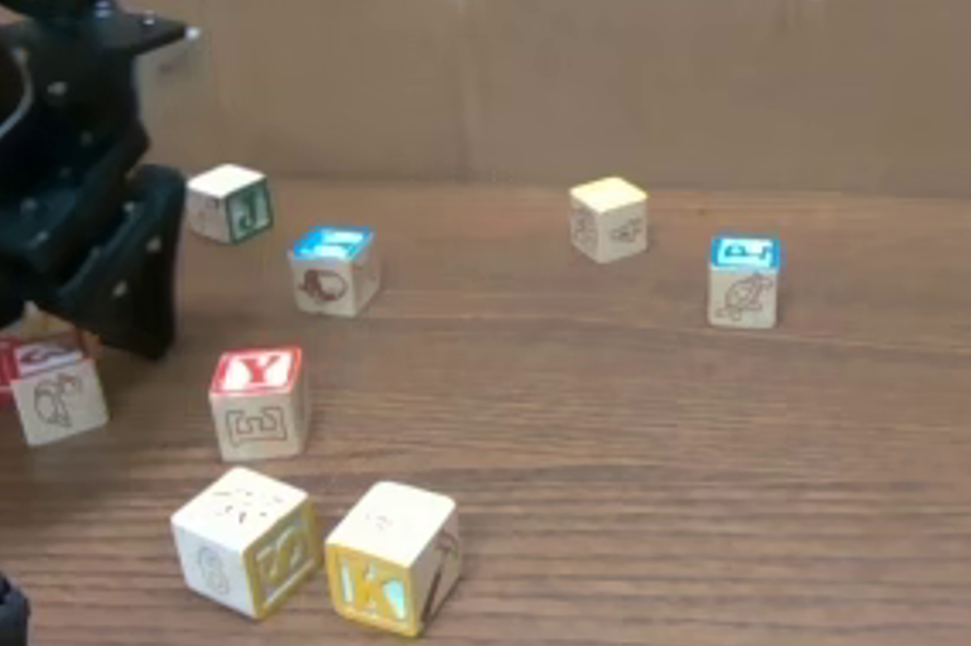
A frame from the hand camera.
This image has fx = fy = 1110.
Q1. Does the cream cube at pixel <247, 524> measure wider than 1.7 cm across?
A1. yes

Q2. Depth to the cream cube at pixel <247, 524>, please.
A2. 33.5 cm

